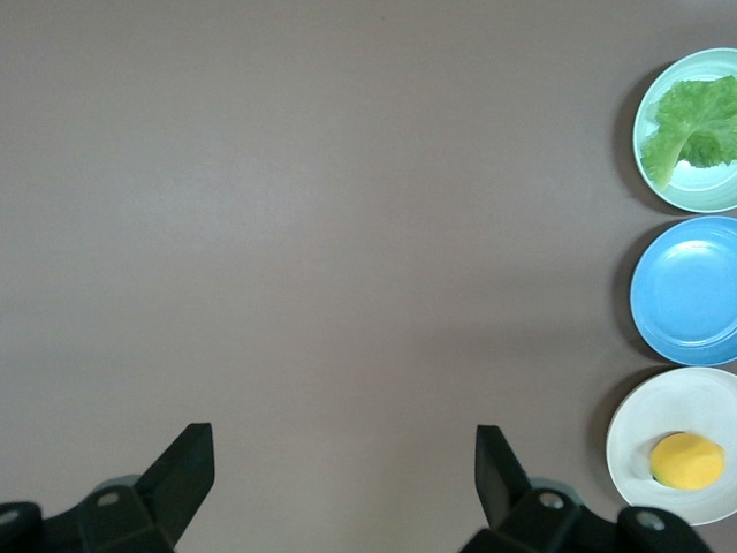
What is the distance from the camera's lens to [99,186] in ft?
1.950

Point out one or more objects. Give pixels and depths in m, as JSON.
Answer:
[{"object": "green plate", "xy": [705, 198], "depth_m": 0.568}, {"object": "lettuce", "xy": [692, 127], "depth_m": 0.551}, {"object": "beige-pink plate", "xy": [643, 415], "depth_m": 0.608}, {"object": "lemon", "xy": [686, 461], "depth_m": 0.575}]

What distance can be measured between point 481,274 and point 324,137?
276 millimetres

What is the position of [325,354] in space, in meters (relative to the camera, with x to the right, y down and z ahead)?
(-0.064, 0.100, 0.615)

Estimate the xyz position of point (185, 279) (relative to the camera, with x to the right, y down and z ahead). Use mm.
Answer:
(-254, -3, 607)

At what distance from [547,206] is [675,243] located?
171 mm

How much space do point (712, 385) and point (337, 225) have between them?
1.800 feet

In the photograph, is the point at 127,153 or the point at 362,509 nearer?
the point at 127,153

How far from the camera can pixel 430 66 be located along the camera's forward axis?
1.871 ft

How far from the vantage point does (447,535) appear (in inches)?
25.30

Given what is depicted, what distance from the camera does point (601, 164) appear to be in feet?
1.907

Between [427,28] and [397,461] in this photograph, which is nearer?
[427,28]

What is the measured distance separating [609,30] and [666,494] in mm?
630

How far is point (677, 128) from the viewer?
0.554 meters

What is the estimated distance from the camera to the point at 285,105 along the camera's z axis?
57.8 centimetres

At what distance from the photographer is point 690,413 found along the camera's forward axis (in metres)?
0.608

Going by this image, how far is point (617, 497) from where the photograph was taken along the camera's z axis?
63.4cm
